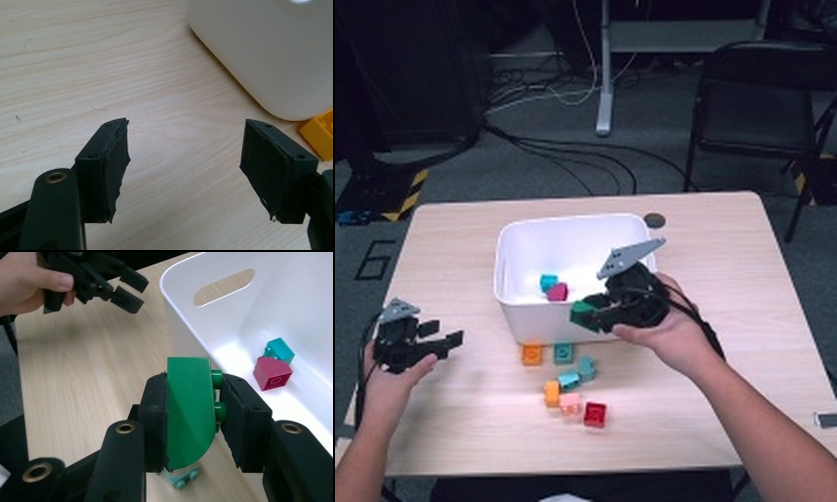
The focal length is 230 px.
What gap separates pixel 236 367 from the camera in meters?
0.31

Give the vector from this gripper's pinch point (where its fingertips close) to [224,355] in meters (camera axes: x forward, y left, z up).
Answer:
(0.209, -0.070, 0.037)

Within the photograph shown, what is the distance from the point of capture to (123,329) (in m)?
0.38

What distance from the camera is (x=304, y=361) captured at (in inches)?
11.65

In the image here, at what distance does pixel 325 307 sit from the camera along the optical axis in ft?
0.81

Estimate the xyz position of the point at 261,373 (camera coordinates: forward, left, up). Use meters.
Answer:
(0.273, -0.117, 0.004)

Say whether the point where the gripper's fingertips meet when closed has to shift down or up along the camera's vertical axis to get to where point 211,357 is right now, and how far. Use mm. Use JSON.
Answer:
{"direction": "up", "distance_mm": 19}

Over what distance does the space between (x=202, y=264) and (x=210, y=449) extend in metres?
0.20

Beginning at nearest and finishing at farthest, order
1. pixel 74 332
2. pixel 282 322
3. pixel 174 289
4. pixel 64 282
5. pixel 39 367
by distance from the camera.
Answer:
pixel 174 289 → pixel 64 282 → pixel 282 322 → pixel 39 367 → pixel 74 332

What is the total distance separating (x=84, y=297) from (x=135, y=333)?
107 millimetres

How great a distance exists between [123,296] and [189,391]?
23.3 cm

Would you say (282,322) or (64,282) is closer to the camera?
(64,282)

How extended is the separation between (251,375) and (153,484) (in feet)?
0.60

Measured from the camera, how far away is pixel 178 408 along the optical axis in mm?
93

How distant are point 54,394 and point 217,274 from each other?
26.4cm

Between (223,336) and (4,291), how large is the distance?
282 millimetres

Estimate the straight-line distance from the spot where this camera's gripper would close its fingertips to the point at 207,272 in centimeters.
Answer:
16.5

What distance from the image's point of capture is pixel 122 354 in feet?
1.15

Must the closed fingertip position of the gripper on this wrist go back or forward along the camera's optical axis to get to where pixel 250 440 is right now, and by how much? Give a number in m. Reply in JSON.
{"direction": "back", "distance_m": 0.037}

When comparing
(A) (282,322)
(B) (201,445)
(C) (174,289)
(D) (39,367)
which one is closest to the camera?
(B) (201,445)

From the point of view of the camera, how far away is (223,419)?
0.306 ft

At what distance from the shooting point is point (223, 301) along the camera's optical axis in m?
0.27

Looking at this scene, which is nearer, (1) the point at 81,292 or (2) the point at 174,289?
(2) the point at 174,289

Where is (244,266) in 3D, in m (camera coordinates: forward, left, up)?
(0.244, -0.085, 0.122)

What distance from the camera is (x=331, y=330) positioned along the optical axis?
0.822 feet

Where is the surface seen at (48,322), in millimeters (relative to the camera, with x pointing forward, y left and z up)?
(411, 212, 98)

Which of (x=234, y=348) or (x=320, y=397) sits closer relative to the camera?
(x=320, y=397)
